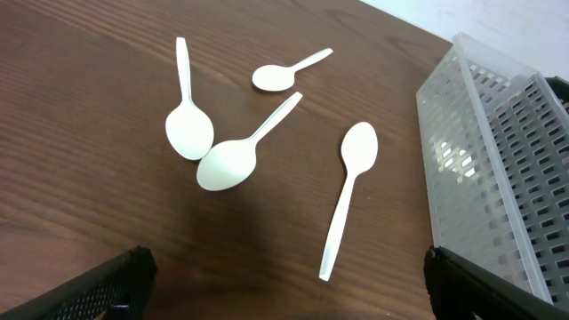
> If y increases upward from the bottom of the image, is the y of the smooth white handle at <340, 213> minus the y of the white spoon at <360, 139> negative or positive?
Negative.
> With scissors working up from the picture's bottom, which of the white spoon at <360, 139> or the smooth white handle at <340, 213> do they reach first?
The smooth white handle.
